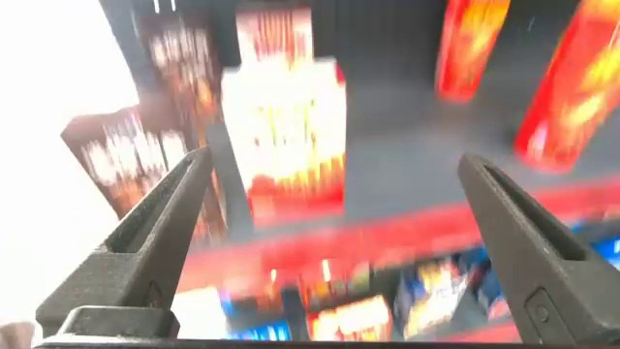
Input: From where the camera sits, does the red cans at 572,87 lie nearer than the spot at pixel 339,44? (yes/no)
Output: yes
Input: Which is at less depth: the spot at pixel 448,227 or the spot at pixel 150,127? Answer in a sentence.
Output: Pretty sure it's the spot at pixel 150,127.
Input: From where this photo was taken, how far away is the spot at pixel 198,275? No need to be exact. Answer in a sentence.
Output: The spot at pixel 198,275 sits about 28 cm away.
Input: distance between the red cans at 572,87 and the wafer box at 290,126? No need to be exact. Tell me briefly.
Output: Close to 29 cm.
